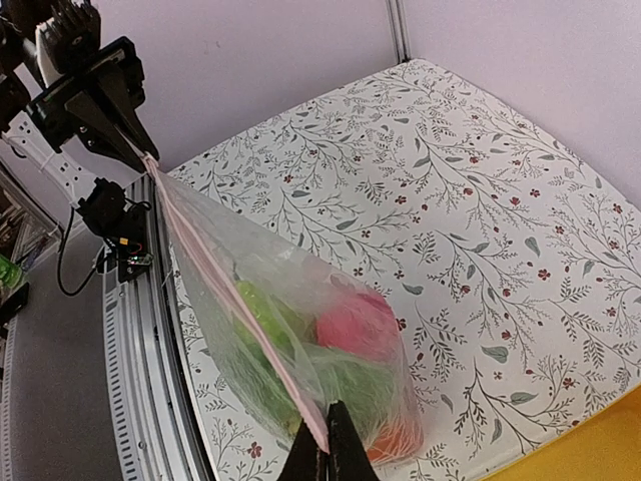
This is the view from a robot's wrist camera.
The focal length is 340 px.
Which one's nearer, the spot at (549, 68) or the spot at (606, 251)? The nearer one is the spot at (606, 251).
Compute the depth of the spot at (304, 128) in camera coordinates. (Unit: millimetres) The camera is 686 mm from the spot at (304, 128).
I'd like the distance from the camera to the spot at (109, 120). (Unit: millimetres) Looks like 203 mm.
Give me the depth of the spot at (531, 276). (Unit: millimetres) 376 mm or so.
checking depth order, the spot at (437, 308) or the spot at (113, 304) nearer the camera? The spot at (437, 308) is nearer.
